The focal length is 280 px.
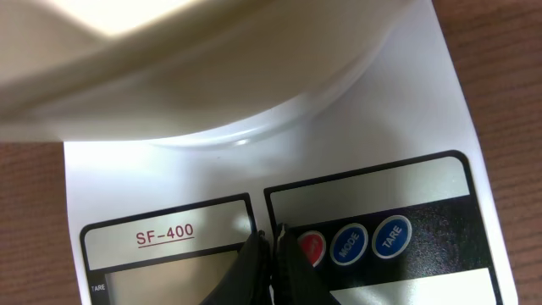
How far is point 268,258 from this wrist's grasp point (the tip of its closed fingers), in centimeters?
0.6

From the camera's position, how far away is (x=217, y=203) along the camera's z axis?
0.098 metres

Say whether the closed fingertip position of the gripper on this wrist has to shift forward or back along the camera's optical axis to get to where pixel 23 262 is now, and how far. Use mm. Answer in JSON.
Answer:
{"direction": "forward", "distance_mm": 33}

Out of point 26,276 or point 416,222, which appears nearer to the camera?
point 416,222

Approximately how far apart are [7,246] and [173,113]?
0.369ft

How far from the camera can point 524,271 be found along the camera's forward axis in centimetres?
9.9

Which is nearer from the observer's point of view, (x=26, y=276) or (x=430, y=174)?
(x=430, y=174)

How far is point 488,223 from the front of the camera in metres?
0.086

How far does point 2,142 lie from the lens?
0.460 ft

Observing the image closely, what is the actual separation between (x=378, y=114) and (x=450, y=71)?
0.094 feet

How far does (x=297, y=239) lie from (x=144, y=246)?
56mm

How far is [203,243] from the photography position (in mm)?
98

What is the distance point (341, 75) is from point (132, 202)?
89 mm

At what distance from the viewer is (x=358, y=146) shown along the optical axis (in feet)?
0.306

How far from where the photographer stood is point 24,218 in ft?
0.433

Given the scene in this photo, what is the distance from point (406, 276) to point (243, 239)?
0.182 ft

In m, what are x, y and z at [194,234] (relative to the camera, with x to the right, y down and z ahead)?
(-0.028, 0.029, 0.098)

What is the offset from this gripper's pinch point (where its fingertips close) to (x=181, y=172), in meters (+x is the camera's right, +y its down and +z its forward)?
(-0.032, -0.027, 0.005)

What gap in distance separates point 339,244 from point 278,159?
0.035m

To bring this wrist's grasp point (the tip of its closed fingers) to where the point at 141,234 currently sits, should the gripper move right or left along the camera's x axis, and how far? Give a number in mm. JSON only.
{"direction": "left", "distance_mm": 47}

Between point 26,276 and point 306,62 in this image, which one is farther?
point 26,276

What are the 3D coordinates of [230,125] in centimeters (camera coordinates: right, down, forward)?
(-1.5, -1.0, 9.9)

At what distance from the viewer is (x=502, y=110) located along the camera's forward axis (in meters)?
0.108

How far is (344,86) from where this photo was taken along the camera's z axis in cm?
9.7

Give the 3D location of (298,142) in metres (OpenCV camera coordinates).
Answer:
(0.009, -0.004, 0.096)
